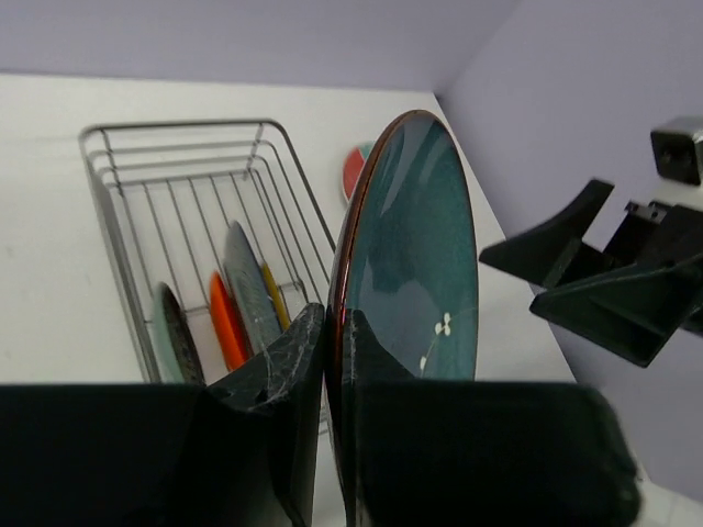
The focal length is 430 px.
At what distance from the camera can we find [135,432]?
32 mm

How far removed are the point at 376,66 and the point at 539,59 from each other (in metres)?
0.307

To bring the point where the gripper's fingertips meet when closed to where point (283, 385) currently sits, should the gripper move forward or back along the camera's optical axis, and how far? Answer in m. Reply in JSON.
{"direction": "back", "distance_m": 0.070}

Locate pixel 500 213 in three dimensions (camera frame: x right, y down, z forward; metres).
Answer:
(0.323, -0.117, 0.934)

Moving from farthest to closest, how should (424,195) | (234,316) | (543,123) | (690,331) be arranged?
(543,123), (234,316), (690,331), (424,195)

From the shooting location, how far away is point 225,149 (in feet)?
2.208

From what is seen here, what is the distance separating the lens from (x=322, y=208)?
707 mm

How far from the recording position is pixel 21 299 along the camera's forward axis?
0.479m

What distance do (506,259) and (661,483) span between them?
2.242 ft

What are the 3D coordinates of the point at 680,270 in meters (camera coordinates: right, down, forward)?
(0.196, 0.002, 0.254)

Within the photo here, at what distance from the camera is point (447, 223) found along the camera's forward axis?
0.253 m

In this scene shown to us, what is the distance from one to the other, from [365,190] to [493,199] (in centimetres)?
86.0

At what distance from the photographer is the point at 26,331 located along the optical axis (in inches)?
18.49

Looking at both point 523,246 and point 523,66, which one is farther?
point 523,66

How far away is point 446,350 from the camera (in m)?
0.273

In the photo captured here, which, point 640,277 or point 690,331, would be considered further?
point 690,331

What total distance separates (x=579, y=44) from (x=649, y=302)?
65.8 cm

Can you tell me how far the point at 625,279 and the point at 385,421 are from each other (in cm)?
28.0

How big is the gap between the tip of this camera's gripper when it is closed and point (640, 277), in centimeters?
21.1

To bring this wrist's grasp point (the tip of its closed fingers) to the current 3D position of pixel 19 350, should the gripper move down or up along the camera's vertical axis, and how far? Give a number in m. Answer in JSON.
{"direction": "down", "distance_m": 0.073}

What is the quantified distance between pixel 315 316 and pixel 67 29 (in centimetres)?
65.3

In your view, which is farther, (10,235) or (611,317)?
(10,235)

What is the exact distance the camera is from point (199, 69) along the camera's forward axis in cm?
69.5

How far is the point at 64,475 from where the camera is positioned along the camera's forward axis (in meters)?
0.030

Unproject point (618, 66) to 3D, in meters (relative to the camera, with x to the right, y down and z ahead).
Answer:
(0.434, -0.327, 0.693)

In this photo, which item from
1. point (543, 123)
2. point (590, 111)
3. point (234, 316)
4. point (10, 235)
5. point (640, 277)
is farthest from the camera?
point (543, 123)

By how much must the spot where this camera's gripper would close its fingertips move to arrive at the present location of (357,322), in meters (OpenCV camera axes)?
(0.008, -0.001, -0.027)
